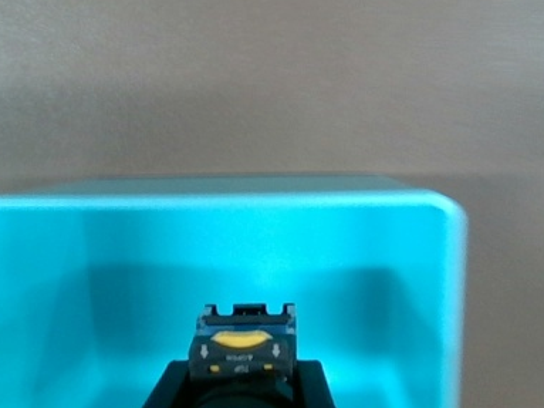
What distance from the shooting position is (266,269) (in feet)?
0.750

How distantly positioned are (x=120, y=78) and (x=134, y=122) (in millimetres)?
18

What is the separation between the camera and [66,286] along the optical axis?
219 millimetres

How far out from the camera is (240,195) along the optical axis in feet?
0.538

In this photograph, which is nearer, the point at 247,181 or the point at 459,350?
the point at 247,181

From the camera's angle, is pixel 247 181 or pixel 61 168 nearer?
pixel 247 181

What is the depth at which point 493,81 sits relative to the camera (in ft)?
0.681

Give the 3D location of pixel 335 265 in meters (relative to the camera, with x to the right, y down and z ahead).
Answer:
(0.026, 0.025, 0.226)

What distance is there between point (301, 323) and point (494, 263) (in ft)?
0.272

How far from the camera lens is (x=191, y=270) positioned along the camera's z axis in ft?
0.759

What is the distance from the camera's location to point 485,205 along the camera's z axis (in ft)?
0.716

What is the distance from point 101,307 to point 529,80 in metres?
0.197

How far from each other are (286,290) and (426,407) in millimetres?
72

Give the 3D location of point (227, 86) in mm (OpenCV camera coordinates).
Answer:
(-17, -46, 214)

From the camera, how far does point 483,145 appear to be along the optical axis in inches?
8.39

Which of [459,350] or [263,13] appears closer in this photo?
[263,13]

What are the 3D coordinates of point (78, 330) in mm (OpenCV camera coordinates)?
(-80, 52, 230)

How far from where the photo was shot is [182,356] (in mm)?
240

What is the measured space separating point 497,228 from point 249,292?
104 mm

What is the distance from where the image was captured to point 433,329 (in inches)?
6.76

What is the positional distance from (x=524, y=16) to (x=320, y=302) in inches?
5.38
